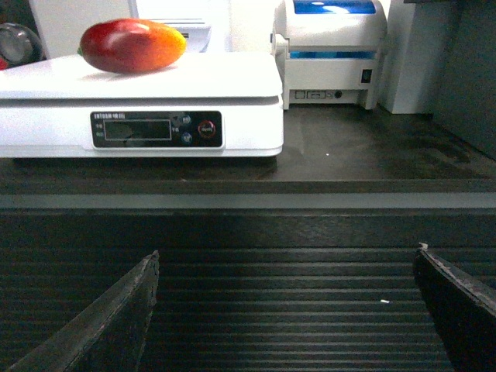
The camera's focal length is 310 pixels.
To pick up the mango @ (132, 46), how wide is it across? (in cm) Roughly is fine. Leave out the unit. 6
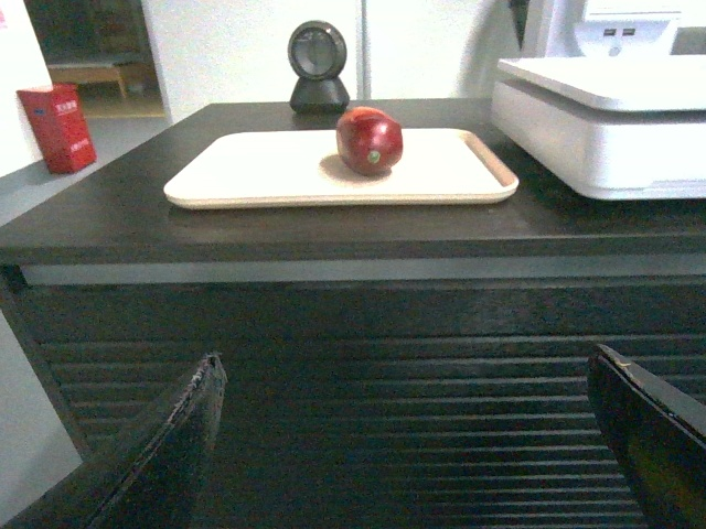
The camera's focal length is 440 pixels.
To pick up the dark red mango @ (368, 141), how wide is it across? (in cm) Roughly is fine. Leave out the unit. 6
